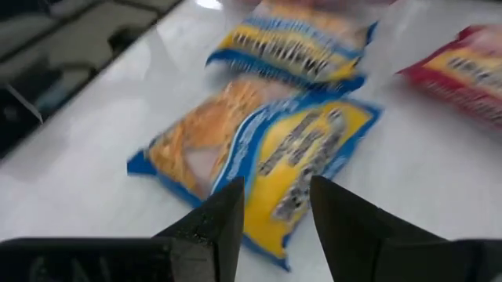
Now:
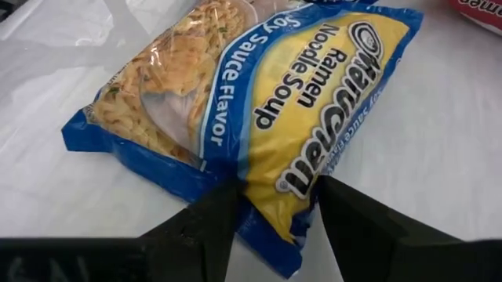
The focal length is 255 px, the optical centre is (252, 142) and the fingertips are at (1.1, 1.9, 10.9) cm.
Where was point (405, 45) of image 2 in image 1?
[366, 128]
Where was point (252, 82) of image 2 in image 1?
[259, 145]
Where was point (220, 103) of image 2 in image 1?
[235, 158]
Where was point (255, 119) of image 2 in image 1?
[258, 169]
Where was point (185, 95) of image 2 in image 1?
[213, 149]
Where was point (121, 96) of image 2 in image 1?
[170, 147]
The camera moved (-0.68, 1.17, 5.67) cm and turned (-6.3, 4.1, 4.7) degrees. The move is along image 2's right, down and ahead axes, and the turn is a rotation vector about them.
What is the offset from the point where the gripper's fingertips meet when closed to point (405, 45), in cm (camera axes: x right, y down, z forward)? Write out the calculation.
Same point in image 1: (366, 128)
Lens distortion: small
With the camera's turn undone = (366, 128) rotated by (6.3, -4.1, -4.7) degrees = (344, 92)
Parallax in x = 344 - 405 = -61 px
Pixels from centre = 344 - 252 = 92 px
Depth = (focal length * move right - pixels from centre * move ahead) / parallax = (255 * (-0.68) - 92 * 5.67) / (-61) = (-173.4 - 521.64) / (-61) = -695.04 / (-61) = 11.4 cm
Right of the camera = (x - centre x) * depth / focal length = (405 - 252) * 11.4 / 255 = 6.8 cm
Down from the camera = (y - centre y) * depth / focal length = (45 - 142) * 11.4 / 255 = -4.3 cm
Offset = (right, down, depth) - fingertips = (6.8, -4.3, 11.4) - (1.1, 1.9, 10.9) = (5.7, -6.2, 0.5) cm
Between the fingers? no
